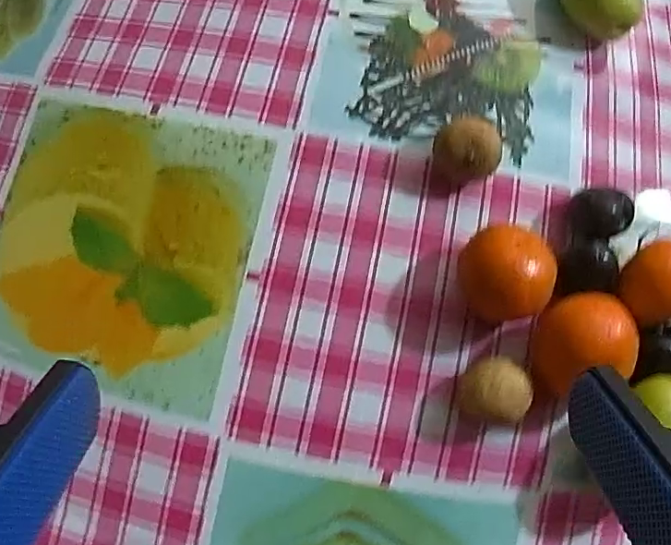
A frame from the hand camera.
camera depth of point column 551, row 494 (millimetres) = 200
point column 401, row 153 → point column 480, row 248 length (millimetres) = 57
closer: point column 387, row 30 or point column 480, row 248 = point column 480, row 248
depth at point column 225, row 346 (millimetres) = 209
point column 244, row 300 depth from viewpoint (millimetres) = 213
